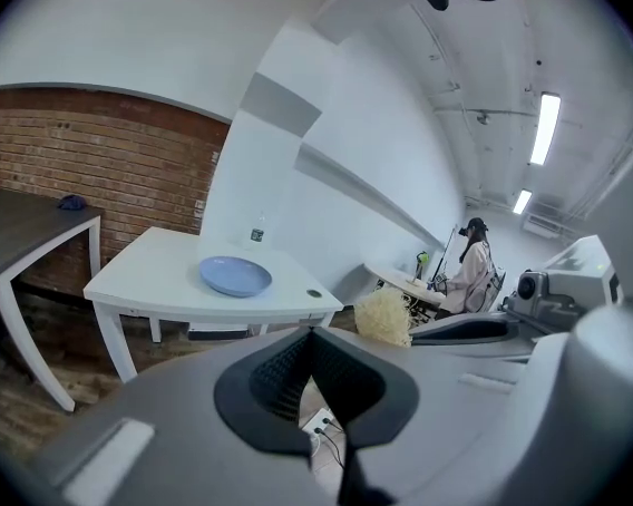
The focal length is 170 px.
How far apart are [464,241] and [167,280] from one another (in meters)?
5.18

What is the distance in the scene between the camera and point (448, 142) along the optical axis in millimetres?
2113

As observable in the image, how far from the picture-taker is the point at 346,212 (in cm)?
156.9

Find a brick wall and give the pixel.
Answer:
[84,146]

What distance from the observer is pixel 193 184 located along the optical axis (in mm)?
816

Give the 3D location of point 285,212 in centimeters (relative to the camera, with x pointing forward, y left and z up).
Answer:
(122.9, 23.0, 30.7)

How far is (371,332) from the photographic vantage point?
3.16 inches

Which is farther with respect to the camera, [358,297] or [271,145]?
[358,297]

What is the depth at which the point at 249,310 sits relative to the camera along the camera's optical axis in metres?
0.43

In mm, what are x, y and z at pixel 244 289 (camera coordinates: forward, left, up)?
(511, 232, -119)

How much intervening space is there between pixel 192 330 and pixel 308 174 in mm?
1395

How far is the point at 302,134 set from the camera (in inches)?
34.02

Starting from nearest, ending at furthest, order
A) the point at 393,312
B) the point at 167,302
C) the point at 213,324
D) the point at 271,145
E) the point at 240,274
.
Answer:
the point at 393,312
the point at 167,302
the point at 240,274
the point at 271,145
the point at 213,324

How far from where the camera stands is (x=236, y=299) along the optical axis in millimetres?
444

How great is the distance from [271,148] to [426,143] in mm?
2102

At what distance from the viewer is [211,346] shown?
3.153 ft

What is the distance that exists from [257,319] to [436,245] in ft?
13.41

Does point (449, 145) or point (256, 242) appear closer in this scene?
point (256, 242)
